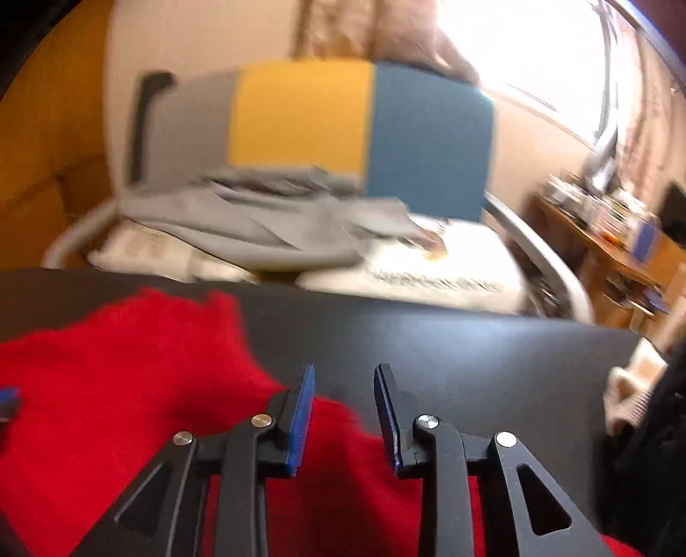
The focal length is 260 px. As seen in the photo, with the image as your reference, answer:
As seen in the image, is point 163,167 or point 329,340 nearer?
point 329,340

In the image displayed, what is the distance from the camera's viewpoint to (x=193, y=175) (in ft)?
2.179

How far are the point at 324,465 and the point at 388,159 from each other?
2.295 ft

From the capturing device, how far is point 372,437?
0.477 feet

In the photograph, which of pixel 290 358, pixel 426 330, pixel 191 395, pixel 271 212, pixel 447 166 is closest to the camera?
pixel 191 395

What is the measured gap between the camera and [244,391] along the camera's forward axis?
14.9 centimetres

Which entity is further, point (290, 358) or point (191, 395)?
point (290, 358)

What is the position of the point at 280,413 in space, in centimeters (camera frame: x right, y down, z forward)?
(-2.0, 3.8, 8.1)

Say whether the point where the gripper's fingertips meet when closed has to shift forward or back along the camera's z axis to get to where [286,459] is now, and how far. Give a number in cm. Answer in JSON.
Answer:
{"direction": "back", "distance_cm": 6.5}

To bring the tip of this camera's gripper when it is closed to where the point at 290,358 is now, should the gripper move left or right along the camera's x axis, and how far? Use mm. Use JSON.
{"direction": "left", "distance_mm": 38}

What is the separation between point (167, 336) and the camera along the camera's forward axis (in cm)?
17.5

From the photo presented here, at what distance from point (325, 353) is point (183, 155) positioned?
2.711 feet

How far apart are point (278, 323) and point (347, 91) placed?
669mm

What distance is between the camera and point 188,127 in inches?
23.32

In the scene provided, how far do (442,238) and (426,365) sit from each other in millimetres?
396

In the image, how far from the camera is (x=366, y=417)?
157 mm

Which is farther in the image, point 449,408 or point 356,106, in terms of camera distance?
point 356,106

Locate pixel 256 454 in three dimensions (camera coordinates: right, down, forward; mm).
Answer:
(-24, 43, 61)

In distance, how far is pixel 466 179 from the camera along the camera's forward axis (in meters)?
0.639

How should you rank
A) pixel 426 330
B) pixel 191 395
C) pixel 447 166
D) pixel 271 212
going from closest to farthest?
pixel 191 395
pixel 426 330
pixel 271 212
pixel 447 166

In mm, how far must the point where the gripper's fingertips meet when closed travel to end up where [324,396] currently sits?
48

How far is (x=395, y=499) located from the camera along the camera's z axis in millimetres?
106

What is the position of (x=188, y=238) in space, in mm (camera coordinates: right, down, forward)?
(-325, -130, 480)

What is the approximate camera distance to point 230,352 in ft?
0.573

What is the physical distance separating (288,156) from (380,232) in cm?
36.9

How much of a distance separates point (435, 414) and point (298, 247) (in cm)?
36.7

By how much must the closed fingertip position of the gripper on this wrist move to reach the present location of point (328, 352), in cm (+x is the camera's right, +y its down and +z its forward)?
(-1.1, 0.3, 6.5)
